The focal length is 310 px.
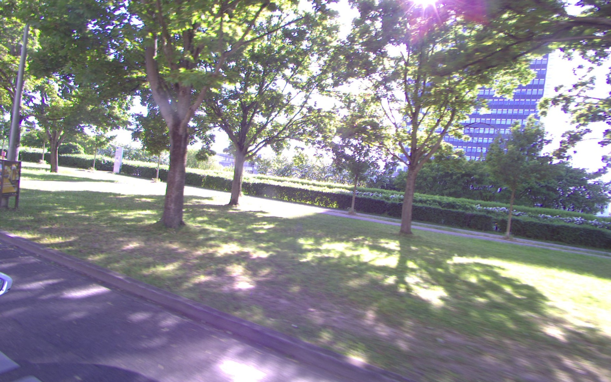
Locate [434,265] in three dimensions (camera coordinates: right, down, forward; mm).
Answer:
(3383, 1683, 8304)

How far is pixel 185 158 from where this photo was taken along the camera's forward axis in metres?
8.33

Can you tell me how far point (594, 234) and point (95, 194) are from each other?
3031 cm

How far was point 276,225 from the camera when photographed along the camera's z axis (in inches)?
504

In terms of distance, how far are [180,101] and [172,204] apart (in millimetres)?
2548

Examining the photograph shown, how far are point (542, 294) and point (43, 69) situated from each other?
43.3 ft

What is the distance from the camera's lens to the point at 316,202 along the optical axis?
1120 inches

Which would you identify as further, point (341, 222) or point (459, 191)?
point (459, 191)

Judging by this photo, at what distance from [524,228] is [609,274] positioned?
14.5 meters

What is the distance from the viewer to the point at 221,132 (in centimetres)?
2080

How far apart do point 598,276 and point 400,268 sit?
7.58m

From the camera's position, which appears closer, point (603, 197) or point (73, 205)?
point (73, 205)

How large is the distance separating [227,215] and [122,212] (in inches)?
181

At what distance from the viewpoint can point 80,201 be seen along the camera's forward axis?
12.3 m

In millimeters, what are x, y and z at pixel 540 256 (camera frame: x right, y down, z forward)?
(9600, 2260, 12916)

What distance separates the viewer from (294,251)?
7.70 m

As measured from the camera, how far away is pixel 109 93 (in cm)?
942

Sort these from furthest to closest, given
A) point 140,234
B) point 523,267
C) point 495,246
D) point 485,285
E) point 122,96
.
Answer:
point 495,246
point 122,96
point 523,267
point 140,234
point 485,285

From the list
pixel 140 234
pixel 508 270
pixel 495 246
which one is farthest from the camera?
pixel 495 246

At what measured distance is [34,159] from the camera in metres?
46.6

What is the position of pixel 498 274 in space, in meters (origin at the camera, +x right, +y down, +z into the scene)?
(4.96, 1.87, 8.12)

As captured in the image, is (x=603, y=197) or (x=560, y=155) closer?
(x=560, y=155)

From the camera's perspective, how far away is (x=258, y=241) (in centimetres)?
852
